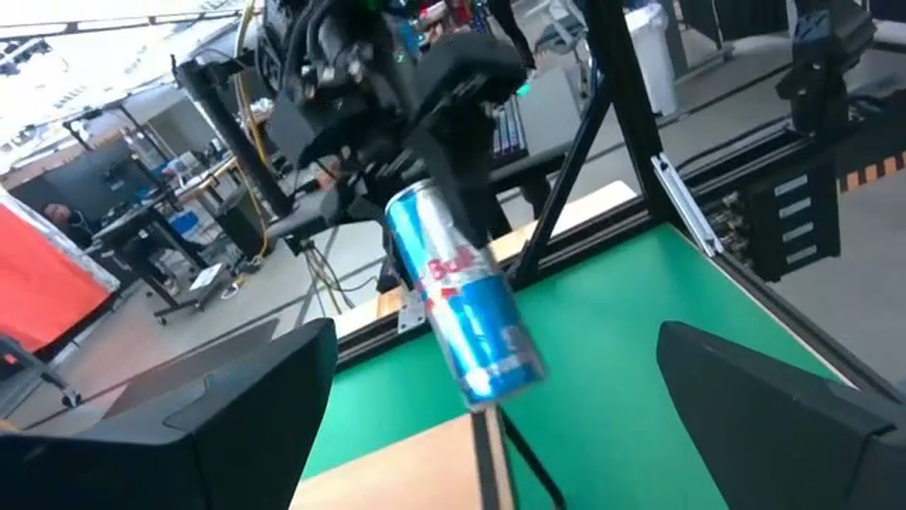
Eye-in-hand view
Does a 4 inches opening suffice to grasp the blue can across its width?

yes

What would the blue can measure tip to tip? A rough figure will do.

Along its longest axis, the blue can measures 5 inches.

